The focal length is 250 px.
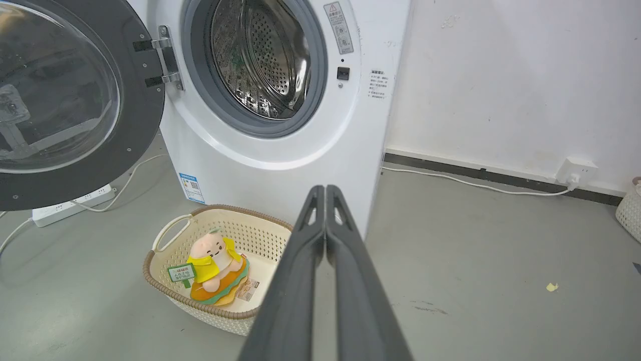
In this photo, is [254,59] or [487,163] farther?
[487,163]

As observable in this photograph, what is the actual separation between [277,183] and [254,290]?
0.271 m

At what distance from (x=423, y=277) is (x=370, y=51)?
1.875 ft

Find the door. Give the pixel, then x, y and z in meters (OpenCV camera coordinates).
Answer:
[140,101], at (-0.393, -0.167, 0.531)

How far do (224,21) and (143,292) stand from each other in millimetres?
698

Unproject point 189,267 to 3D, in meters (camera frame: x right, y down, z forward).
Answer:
(-0.269, 0.188, 0.499)

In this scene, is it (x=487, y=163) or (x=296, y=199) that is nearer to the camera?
(x=296, y=199)

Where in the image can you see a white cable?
(453, 178)

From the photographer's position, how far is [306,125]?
0.540 meters

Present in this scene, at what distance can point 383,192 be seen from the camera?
0.941 metres

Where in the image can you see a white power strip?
(70, 205)

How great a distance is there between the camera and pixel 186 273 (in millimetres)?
500

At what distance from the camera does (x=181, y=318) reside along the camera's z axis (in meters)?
0.549

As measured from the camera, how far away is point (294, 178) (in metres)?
0.610

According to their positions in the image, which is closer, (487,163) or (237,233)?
(237,233)

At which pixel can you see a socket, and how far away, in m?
(576, 171), 0.833 m

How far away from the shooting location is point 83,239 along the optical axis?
722 millimetres

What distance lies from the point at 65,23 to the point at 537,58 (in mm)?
1153

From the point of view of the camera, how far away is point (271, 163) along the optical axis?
2.050ft

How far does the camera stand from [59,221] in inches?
30.77

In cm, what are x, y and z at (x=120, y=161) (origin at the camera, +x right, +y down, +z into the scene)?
(-45.2, -3.6, 54.6)
